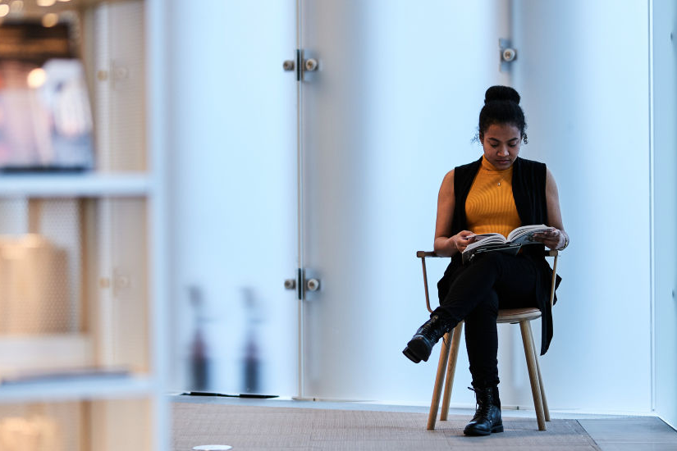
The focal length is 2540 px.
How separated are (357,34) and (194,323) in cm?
153

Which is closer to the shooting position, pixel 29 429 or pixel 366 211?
pixel 29 429

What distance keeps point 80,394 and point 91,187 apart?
0.37m

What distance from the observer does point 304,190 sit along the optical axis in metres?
10.9

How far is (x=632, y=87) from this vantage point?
991 cm

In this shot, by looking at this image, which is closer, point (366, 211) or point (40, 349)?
point (40, 349)

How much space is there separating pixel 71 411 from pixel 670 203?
187 inches

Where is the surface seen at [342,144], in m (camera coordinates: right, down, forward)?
(0.02, -0.34, 10.70)

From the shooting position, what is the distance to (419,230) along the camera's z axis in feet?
34.5

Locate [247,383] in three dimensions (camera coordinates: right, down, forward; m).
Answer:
(-0.40, 0.69, 11.03)

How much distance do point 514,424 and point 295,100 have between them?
2129 mm

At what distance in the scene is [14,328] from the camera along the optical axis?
15.6 feet

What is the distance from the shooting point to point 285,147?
1092 cm

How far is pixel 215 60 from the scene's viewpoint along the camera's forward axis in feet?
36.4

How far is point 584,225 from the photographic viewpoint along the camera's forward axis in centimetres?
998

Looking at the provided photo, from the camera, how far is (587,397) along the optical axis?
9960 millimetres

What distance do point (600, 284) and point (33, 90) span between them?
571cm

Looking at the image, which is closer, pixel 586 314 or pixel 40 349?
pixel 40 349

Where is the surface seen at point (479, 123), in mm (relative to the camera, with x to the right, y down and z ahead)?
(512, -371, 9228)

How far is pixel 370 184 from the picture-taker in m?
10.6

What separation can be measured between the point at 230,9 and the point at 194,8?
18 cm
